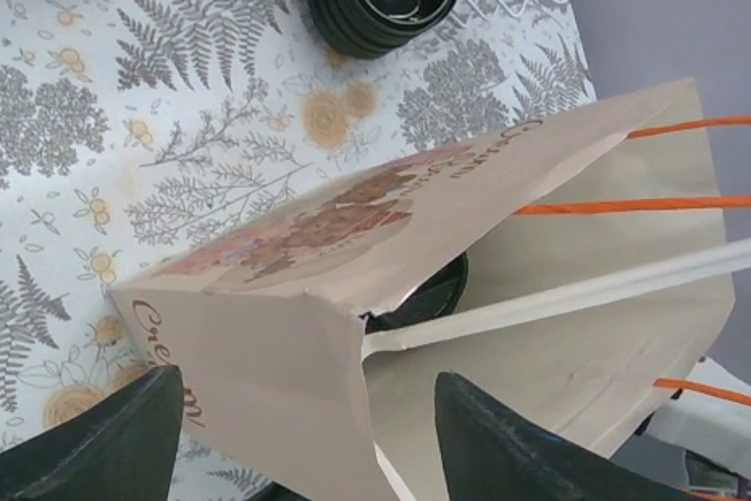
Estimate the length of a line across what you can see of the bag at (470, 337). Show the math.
Physical span ≈ 26.4 cm
Opposite edges: (233, 456), (720, 213)
Span in the image = √((720 − 233)² + (456 − 213)²) = 544 px
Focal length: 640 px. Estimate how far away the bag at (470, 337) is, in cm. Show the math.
Distance = focal length × physical span ÷ span in the image = 640 × 26.4 ÷ 544 = 31.1 cm
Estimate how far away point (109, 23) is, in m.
0.41
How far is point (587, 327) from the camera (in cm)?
33.7
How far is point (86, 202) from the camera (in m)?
0.40
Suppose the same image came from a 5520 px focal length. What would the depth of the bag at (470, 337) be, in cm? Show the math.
Distance = focal length × physical span ÷ span in the image = 5520 × 26.4 ÷ 544 = 267.9 cm
